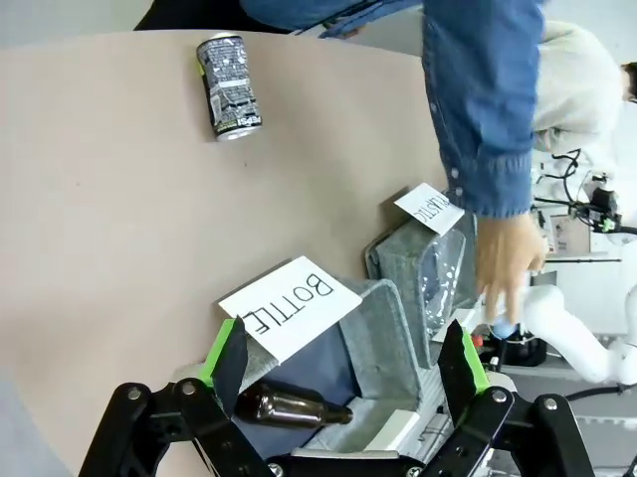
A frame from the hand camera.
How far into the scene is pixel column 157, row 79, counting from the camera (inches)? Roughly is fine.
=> roughly 13 in
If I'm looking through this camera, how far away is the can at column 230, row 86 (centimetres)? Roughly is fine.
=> roughly 34 cm
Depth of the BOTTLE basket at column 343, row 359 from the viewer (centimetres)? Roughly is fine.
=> roughly 53 cm
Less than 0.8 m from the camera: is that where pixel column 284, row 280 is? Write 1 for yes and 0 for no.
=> 1
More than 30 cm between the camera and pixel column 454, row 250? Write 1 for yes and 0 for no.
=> 1
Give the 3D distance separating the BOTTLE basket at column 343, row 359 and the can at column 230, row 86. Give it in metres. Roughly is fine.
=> roughly 0.40 m
